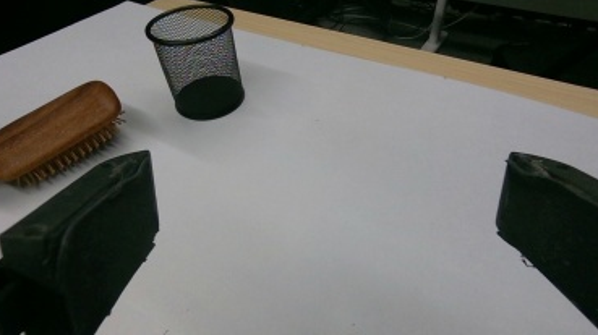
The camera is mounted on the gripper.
> Can you estimate how wide the cup near (195, 60) actually is?
3.0 inches
> Tell me the distance from the viewpoint to the cup near (195, 60).
13.6 inches
> How much distance separates the camera from the brush near (49, 133)?
13.1 inches
